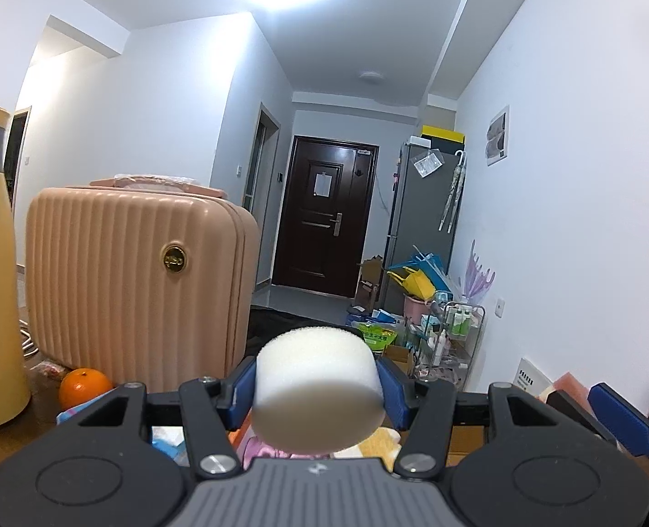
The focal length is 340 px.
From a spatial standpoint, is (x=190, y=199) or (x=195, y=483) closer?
(x=195, y=483)

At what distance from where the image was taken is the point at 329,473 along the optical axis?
0.174 feet

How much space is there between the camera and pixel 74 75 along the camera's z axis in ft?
8.241

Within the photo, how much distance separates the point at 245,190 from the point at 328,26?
1.907m

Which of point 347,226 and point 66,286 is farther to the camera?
point 347,226

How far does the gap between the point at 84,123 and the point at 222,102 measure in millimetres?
1552

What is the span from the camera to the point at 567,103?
1.051 m

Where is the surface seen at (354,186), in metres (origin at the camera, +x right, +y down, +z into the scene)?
(0.403, -1.035, 4.528)

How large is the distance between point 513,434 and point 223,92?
2857mm

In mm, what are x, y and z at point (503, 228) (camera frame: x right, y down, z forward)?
(1008, -205, 1739)

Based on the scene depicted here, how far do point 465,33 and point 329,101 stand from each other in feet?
8.168

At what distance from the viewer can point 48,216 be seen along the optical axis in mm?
306

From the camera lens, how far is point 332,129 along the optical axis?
4.452 meters

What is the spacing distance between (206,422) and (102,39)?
3.646 meters

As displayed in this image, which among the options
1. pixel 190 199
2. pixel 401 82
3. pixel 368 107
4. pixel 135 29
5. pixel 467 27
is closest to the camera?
pixel 190 199

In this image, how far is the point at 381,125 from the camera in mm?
4352

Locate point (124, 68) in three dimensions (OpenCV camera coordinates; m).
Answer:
(-1.896, -1.901, 2.466)

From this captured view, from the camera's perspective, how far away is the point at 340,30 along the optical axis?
8.304 ft

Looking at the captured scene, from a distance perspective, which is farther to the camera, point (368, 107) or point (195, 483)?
point (368, 107)

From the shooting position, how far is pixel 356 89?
3.878 meters

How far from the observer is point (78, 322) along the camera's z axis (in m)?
0.317

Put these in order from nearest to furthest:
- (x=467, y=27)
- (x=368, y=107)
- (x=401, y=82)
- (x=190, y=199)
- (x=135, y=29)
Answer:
1. (x=190, y=199)
2. (x=467, y=27)
3. (x=135, y=29)
4. (x=401, y=82)
5. (x=368, y=107)

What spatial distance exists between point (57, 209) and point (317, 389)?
38.0 cm
